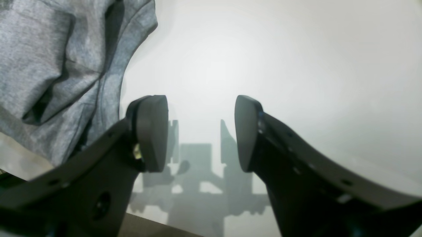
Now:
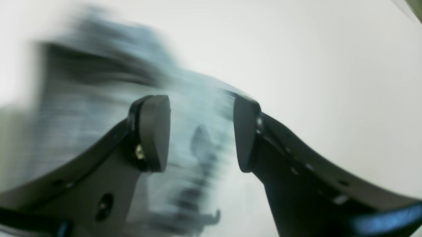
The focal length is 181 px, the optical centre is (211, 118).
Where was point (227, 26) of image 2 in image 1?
out of view
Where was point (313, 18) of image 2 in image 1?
out of view
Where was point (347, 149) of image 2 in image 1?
out of view
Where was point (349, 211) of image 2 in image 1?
on the gripper
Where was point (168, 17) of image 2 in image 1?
out of view
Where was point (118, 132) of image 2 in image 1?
on the gripper
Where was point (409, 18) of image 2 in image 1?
out of view
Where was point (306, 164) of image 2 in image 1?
on the gripper
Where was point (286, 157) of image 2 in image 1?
on the gripper
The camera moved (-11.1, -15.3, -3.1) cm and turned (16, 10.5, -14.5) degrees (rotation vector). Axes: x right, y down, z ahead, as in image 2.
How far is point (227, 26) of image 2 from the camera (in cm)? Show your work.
In image 1: out of view, so can't triangulate
Estimated depth: about 25.3 cm
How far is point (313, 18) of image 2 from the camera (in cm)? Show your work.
In image 1: out of view, so can't triangulate
Estimated depth: about 28.3 cm
